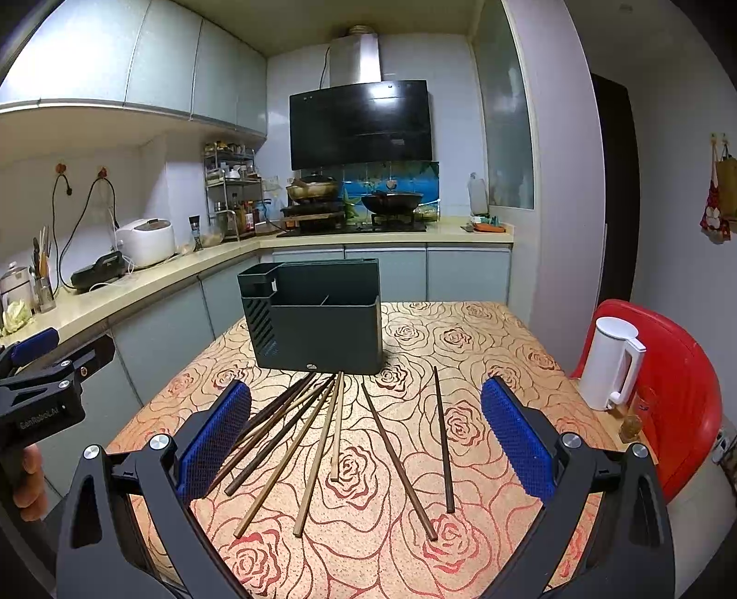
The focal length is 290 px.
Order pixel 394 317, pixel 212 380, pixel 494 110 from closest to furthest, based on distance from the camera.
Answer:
pixel 212 380
pixel 394 317
pixel 494 110

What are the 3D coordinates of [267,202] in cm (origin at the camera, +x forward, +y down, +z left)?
(175.7, -65.5, 67.7)

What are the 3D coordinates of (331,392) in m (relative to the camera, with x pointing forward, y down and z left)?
(0.393, 0.133, 0.052)

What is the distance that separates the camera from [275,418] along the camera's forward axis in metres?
0.332

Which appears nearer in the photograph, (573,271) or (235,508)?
(235,508)

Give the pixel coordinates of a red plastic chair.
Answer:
[679,388]

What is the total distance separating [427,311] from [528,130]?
2.639 feet

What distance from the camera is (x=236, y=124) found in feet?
4.293

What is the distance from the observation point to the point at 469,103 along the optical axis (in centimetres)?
139.5

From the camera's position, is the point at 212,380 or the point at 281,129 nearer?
the point at 212,380

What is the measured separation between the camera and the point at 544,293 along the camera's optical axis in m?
0.914

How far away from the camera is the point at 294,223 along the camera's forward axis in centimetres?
173.2

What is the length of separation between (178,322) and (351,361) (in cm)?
73.9

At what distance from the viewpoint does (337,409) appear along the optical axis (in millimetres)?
354

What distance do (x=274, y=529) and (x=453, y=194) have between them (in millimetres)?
1783

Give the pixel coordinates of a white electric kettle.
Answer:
(610, 365)

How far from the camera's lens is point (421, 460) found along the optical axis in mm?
265

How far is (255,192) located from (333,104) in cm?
77.1

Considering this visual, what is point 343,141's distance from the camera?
1506 millimetres

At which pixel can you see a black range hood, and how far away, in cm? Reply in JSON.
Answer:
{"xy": [362, 124], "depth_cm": 145.0}
